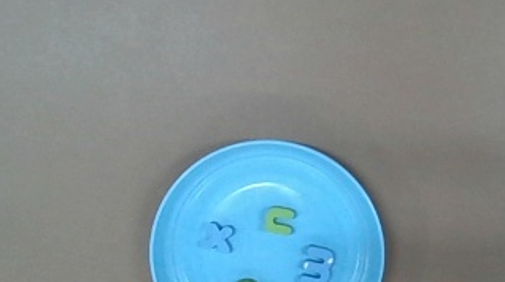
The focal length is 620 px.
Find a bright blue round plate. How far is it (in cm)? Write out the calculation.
Pixel: (267, 249)
Opposite edges: (150, 253), (383, 253)
Span in the image = 383 - 150 = 233 px
Actual span: about 20.0 cm
Depth = focal length * actual span / span in the image = 620 * 20.0 / 233 = 53.2 cm
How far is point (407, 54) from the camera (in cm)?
53.1
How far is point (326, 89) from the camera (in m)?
0.53
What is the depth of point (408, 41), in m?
0.53
